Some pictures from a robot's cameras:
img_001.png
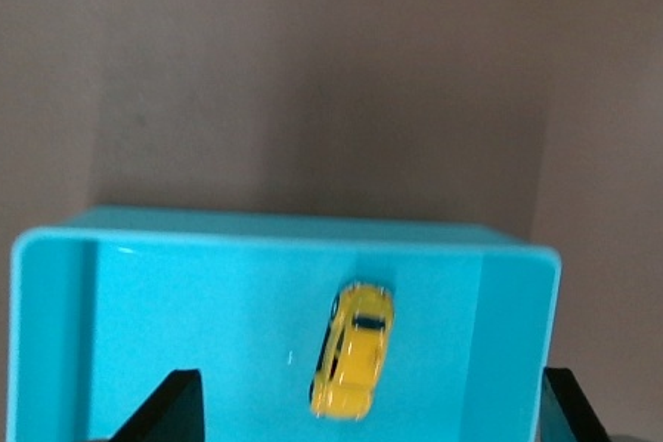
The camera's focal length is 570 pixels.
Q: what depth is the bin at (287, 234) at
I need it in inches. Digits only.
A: 13.5
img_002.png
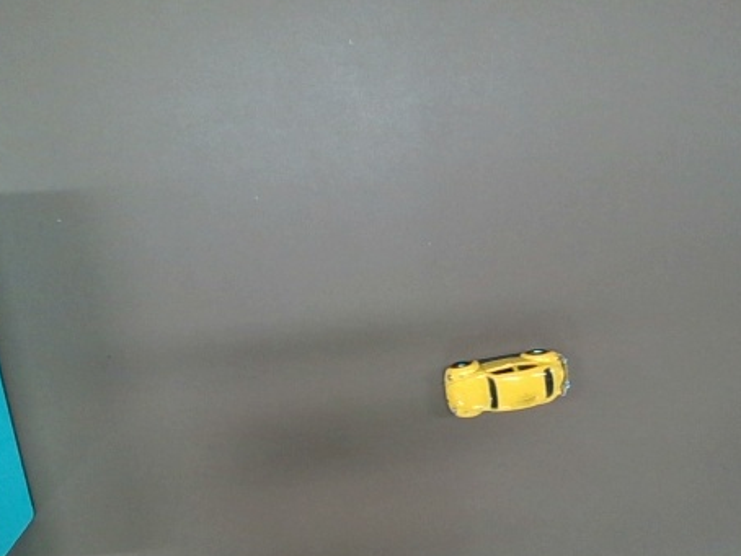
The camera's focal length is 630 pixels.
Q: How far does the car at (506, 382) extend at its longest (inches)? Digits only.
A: 4.2
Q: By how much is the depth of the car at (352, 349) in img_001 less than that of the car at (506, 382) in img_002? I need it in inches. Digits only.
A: 4.9
